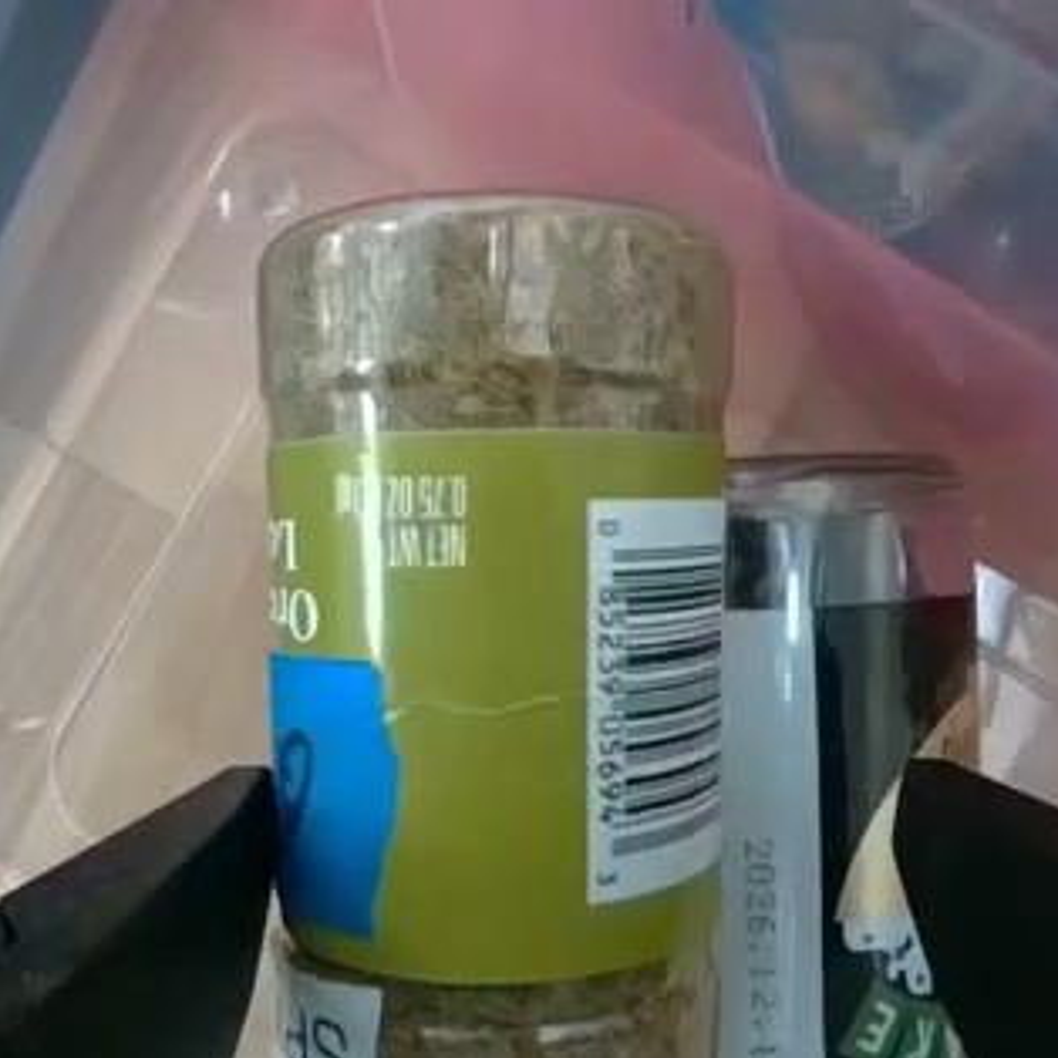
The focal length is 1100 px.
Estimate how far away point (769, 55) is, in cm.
17.2
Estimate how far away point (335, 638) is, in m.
0.09
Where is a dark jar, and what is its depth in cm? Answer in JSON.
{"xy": [884, 810], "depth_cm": 10.9}
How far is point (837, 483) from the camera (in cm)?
11.2
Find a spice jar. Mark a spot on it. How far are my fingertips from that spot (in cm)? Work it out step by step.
Where the fingertips would meet: pixel (589, 808), depth ~ 11.0 cm
Spice jar: pixel (490, 608), depth ~ 8.7 cm
Ahead = object depth - fingertip depth = 8.7 - 11.0 = -2.3 cm
Right of the fingertips ~ -1.0 cm
Down from the fingertips ~ -2.0 cm
Total distance = sqrt(ahead**2 + right**2 + down**2) = sqrt((-2.3)**2 + (-1.0)**2 + (-2.0)**2) = 3.2 cm
